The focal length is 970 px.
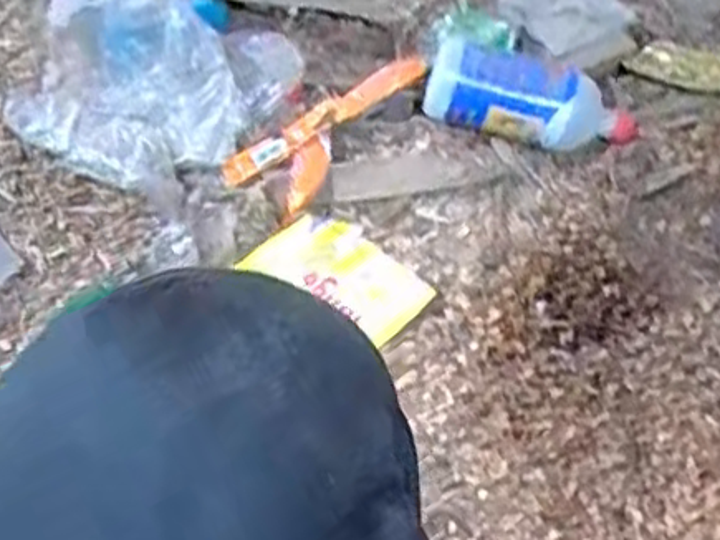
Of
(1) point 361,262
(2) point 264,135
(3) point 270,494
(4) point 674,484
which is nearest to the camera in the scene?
(3) point 270,494

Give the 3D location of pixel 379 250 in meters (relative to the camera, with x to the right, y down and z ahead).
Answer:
(0.017, -0.016, 0.834)

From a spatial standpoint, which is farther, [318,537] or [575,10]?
[575,10]

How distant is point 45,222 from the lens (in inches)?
34.33

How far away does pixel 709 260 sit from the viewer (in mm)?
834

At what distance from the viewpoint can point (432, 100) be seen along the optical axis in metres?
0.87

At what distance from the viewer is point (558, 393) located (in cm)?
74.2

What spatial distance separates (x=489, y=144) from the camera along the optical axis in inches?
34.11

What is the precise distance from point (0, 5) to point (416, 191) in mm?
557

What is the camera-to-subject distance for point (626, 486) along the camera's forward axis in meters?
0.69

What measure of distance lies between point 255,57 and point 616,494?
0.55m

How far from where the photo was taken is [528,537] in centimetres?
68.4

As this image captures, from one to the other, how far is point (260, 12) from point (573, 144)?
353 millimetres

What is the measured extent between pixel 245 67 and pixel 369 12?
142 millimetres

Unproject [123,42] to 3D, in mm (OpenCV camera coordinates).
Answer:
(-240, -230, 980)

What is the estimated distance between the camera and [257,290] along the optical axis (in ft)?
0.88

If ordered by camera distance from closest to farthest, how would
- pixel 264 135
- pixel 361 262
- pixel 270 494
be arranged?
pixel 270 494 < pixel 361 262 < pixel 264 135

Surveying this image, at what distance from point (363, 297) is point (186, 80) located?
0.960 feet

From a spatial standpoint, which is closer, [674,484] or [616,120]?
[674,484]

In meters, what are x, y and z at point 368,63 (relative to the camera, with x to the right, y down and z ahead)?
(0.008, -0.208, 0.979)

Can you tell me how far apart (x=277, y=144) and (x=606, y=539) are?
451 millimetres

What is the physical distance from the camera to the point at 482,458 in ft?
2.35
